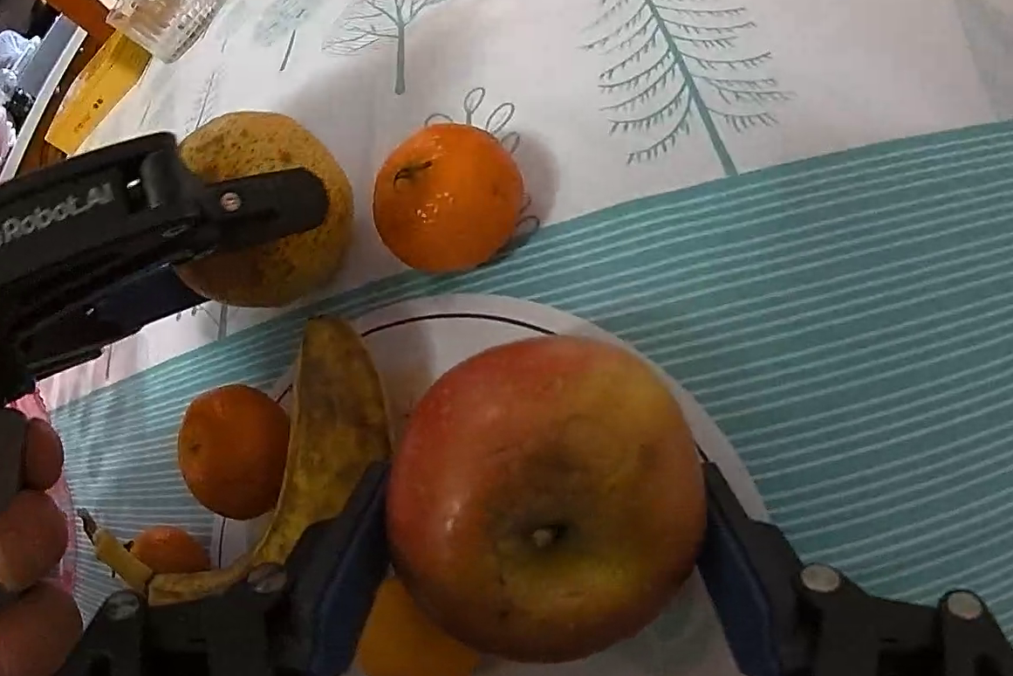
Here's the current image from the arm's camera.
After applying np.flipud to the image, which would appear higher, the spotted banana or the orange located at (448, 206)? The spotted banana.
To touch the red-yellow apple and then the spotted banana, should the gripper travel to the right or left? Left.
Which side of the spotted banana needs a block so the red-yellow apple can't slide sideways into it, right or left, from the camera's view? Right.
